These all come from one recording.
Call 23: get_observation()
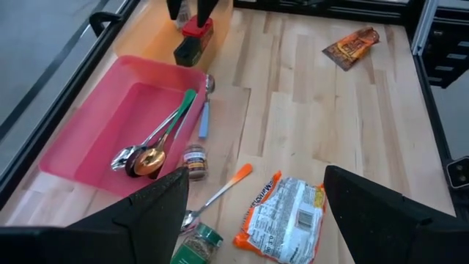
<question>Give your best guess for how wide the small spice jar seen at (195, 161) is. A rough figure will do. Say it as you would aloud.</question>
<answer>Forty millimetres</answer>
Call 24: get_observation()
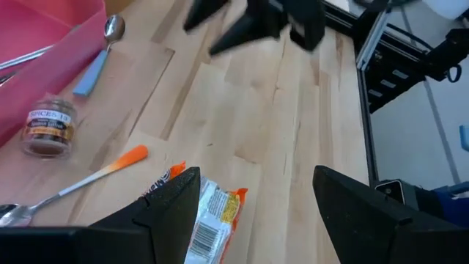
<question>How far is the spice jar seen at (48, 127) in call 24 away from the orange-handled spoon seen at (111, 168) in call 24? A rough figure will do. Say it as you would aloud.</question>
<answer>Seventy-one millimetres</answer>
